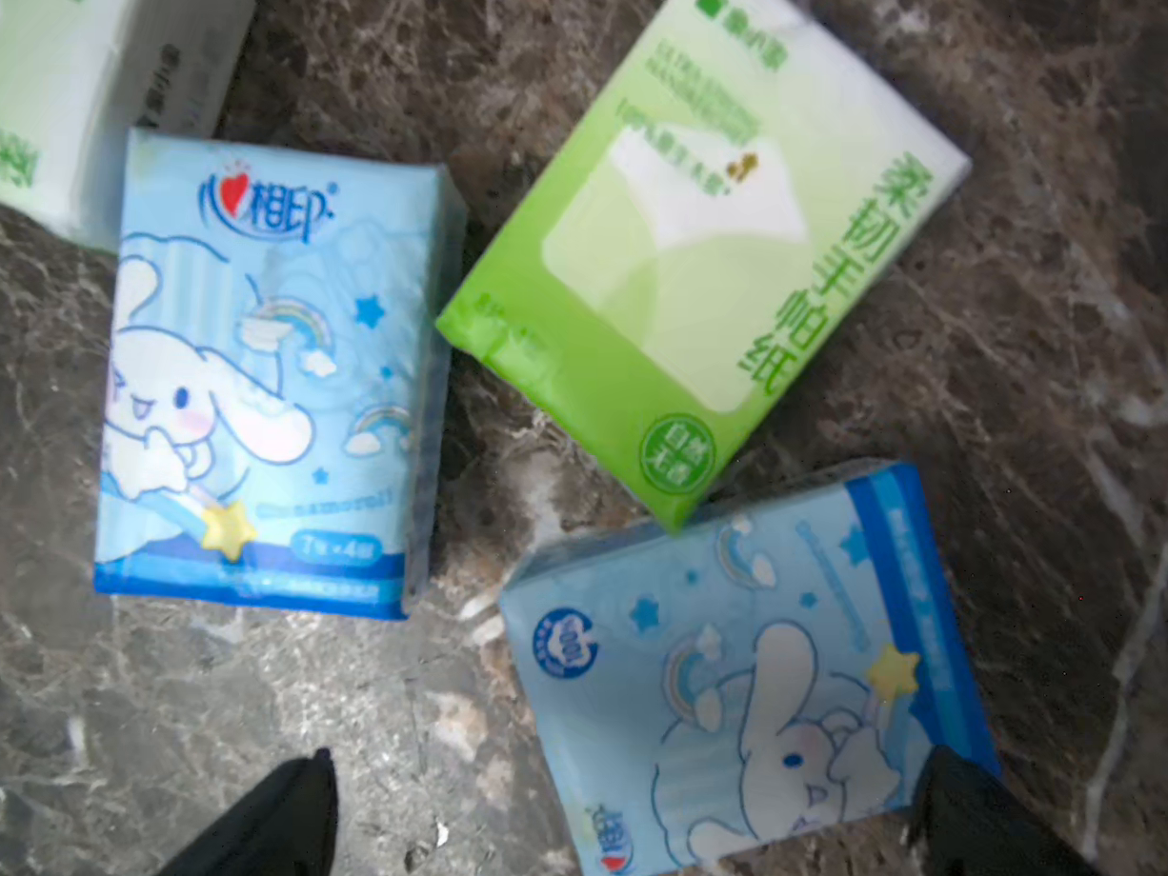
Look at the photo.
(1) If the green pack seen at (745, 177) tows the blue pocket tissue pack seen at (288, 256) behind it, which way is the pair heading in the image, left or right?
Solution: right
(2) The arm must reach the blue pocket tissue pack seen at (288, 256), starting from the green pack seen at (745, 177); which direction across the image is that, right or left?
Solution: left
